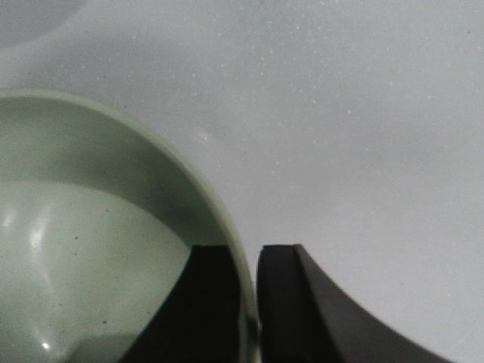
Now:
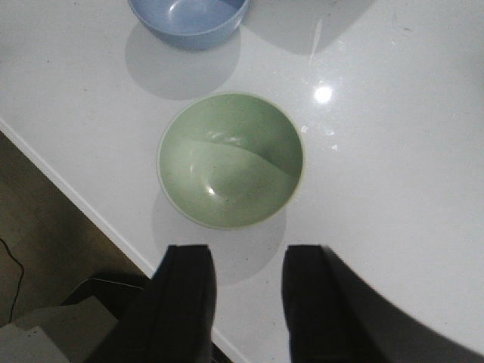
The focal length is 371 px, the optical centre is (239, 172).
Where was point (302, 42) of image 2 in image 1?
out of view
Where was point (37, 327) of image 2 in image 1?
out of view
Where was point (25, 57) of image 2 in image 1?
out of view
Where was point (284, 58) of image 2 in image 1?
out of view
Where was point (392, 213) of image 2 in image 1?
[467, 330]
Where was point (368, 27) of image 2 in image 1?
out of view
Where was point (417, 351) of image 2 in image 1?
on the gripper
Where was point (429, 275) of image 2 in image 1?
out of view
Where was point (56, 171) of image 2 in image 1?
out of view
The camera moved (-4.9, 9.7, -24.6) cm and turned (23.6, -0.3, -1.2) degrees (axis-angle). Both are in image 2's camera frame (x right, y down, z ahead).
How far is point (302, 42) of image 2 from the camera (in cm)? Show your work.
Same point in image 1: out of view, so can't triangulate
Depth ≈ 44.1 cm
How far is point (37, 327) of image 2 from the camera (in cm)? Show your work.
Same point in image 1: out of view, so can't triangulate
Depth ≈ 70.8 cm
